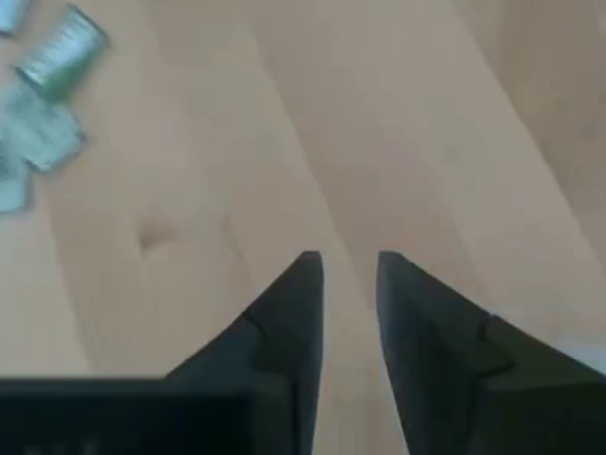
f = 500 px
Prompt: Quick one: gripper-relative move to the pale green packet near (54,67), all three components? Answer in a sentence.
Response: Your fingertips get to the pale green packet near (54,67) if you move the hand 152 millimetres left, 25 millimetres up and 188 millimetres forward.

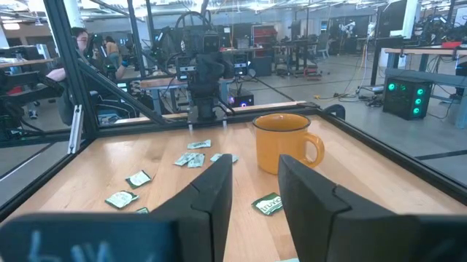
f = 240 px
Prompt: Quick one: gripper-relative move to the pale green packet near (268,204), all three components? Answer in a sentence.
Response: Your fingertips get to the pale green packet near (268,204) if you move the hand 45 millimetres right, 184 millimetres down and 213 millimetres forward.

